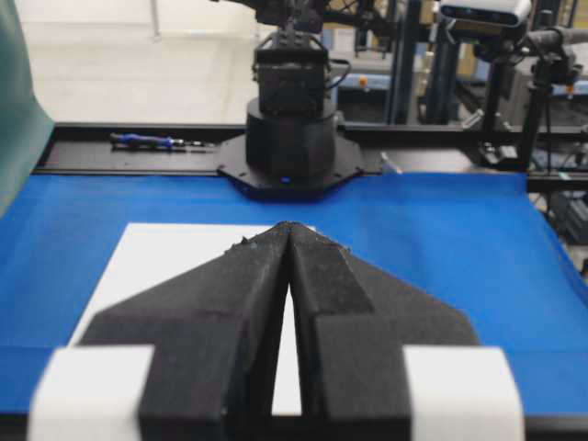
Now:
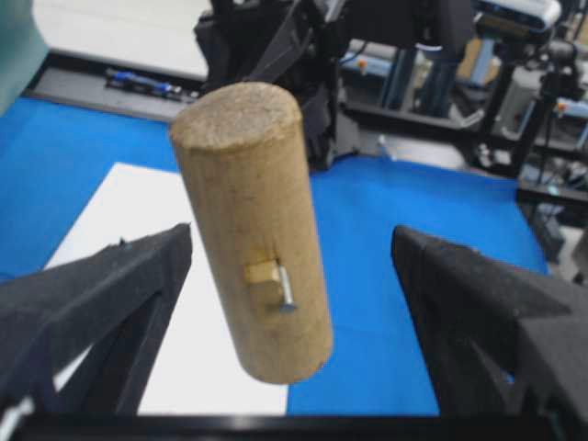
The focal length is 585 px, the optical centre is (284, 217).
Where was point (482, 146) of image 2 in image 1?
[487, 144]
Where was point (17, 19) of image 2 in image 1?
[19, 102]
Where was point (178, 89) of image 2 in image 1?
[181, 141]
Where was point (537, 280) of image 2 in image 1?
on the gripper
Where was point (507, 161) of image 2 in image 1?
[513, 154]
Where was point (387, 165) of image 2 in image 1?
[393, 180]
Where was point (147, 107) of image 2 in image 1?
[153, 164]
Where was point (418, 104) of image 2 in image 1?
[424, 111]
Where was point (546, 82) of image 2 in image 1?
[537, 71]
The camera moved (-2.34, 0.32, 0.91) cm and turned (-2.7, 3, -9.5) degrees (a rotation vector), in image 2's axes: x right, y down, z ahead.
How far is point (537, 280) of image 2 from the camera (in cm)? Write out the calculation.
In image 1: it moves with the camera, so can't triangulate
Depth ≈ 11.1 cm
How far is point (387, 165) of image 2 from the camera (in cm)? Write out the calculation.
In image 1: (393, 180)
Lens distortion: small
With the camera's turn undone = (393, 180) rotated by (2.7, -3, 9.5) degrees = (369, 169)
Parallax in x = 369 − 387 = -18 px
Pixels from centre = 369 − 284 = 85 px
Depth = (focal length × move right − pixels from centre × move ahead) ÷ parallax = (585 × (-2.34) − 85 × 0.91) ÷ (-18) = (-1368.9 − 77.35) ÷ (-18) = -1446.25 ÷ (-18) = 80.3 cm
